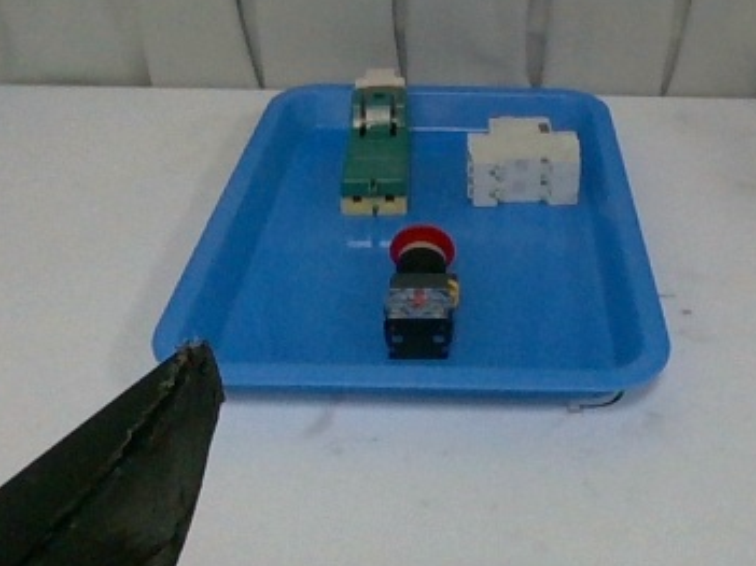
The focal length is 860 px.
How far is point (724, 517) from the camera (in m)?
0.39
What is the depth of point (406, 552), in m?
0.37
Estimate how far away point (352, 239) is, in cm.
55.7
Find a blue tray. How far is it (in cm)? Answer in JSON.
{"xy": [283, 285], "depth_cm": 51.7}
